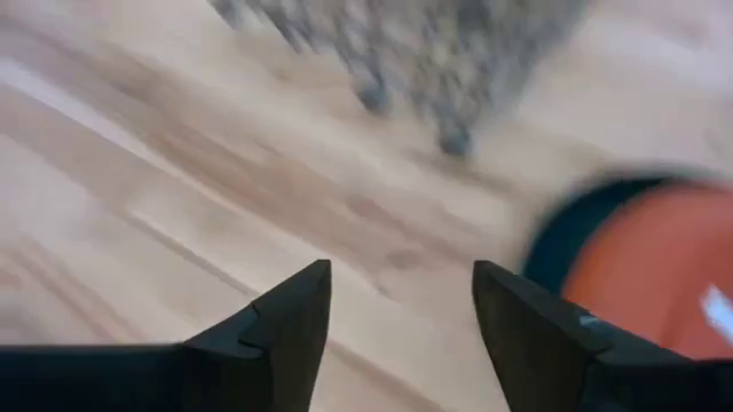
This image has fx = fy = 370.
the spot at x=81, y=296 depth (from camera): 281 millimeters.
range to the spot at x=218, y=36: 356 millimeters.
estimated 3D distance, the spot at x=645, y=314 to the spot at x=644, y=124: 153 millimeters.
